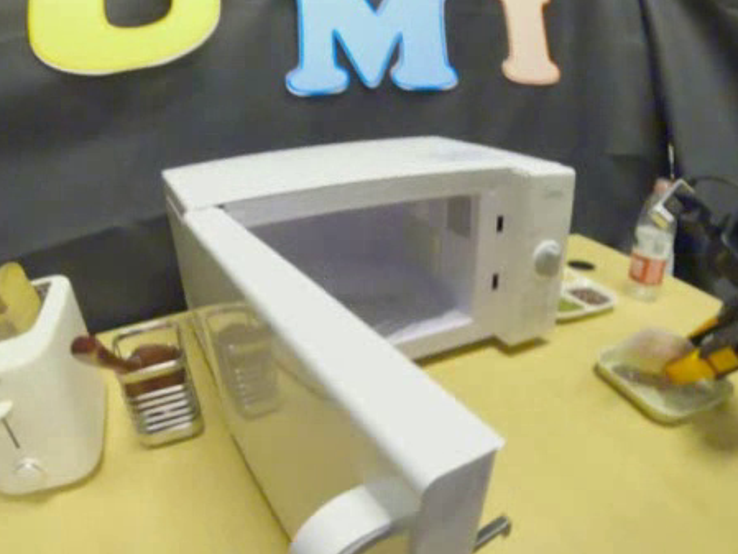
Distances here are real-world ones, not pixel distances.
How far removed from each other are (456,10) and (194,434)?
979 mm

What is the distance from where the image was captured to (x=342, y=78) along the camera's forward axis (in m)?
0.890

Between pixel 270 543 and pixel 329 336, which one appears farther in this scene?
pixel 270 543

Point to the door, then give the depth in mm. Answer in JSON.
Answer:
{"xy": [350, 413], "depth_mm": 191}

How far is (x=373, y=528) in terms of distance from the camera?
6.88 inches

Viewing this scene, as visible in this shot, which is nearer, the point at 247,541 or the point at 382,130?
the point at 247,541

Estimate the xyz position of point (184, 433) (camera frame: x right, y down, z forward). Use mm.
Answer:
(-206, 191, 533)

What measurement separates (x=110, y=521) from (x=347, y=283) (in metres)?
0.474

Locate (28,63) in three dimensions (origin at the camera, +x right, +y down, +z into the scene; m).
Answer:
(-0.475, -0.391, 0.591)

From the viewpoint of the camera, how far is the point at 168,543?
1.280 feet

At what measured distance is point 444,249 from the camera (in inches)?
26.95

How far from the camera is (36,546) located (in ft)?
1.209

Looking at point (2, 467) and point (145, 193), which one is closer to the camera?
point (2, 467)

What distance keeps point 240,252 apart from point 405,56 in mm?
760

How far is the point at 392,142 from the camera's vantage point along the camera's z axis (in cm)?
77.9

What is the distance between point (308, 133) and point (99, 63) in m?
0.382

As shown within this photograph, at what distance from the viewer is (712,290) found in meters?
1.139

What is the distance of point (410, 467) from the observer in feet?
0.528
